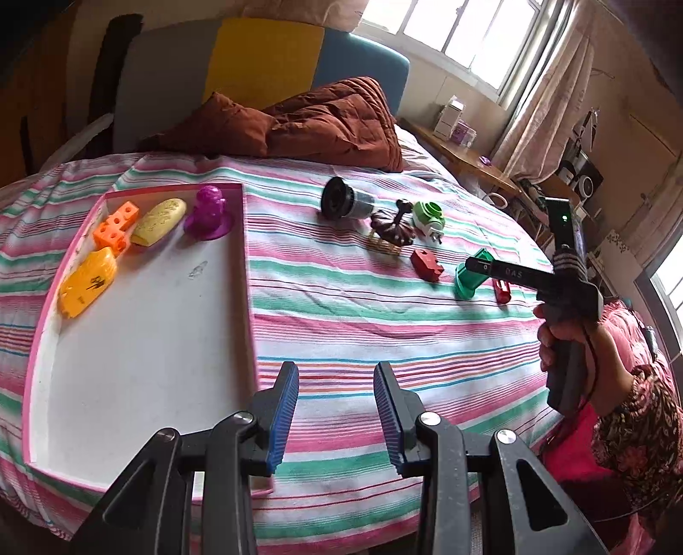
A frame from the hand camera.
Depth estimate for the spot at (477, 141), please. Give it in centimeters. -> about 128.3 cm
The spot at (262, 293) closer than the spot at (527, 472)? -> no
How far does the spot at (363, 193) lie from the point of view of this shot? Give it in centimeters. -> about 32.1 cm
